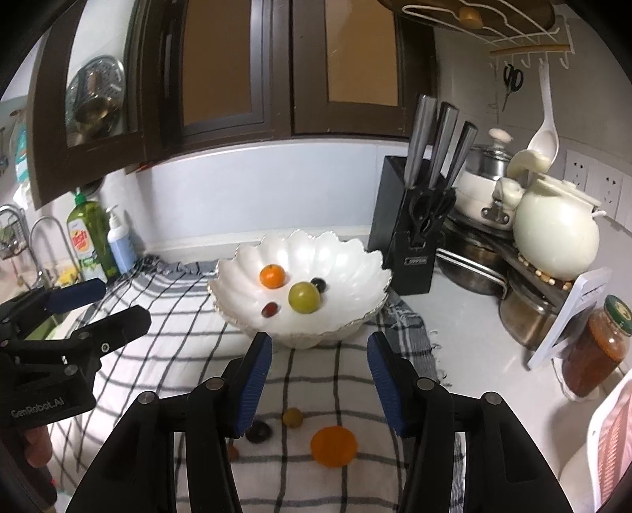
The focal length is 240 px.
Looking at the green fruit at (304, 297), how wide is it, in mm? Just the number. 47
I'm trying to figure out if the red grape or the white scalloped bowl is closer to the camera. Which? red grape
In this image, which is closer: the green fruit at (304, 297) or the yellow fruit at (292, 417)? yellow fruit
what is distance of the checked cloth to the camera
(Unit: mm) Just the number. 409
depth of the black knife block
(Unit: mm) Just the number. 343
